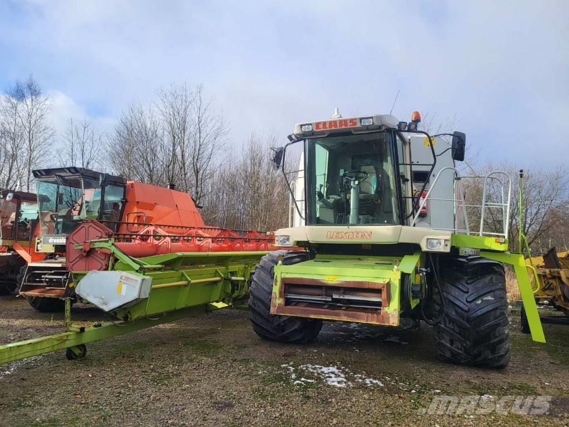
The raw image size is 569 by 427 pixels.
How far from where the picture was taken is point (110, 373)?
13.4 ft

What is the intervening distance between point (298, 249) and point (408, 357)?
2489mm

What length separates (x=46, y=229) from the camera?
8.41 meters

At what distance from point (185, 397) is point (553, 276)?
5.97 meters

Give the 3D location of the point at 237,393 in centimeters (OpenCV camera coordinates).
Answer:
(-41, 159, 365)

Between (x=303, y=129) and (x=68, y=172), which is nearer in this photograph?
(x=303, y=129)

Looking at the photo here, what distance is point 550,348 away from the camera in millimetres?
5738

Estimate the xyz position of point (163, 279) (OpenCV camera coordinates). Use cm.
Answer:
(-148, 81, 503)

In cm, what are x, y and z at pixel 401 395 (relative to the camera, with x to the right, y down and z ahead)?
(104, 161, 367)

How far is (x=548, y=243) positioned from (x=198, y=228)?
2665 centimetres

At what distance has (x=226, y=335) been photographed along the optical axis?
5.87m

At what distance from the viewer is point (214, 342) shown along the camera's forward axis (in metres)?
5.46

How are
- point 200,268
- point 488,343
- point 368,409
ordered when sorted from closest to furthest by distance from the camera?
point 368,409
point 488,343
point 200,268

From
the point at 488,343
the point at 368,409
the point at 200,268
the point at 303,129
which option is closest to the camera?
the point at 368,409

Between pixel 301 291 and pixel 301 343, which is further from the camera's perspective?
pixel 301 343

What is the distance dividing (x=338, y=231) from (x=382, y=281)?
961 mm

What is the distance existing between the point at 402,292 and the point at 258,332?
2.03 meters

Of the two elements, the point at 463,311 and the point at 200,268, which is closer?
the point at 463,311

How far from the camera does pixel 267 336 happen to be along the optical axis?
5.30 metres

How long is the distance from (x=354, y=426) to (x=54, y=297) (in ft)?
18.5

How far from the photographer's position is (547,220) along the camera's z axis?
78.8ft

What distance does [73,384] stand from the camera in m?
3.78

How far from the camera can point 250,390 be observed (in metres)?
3.75
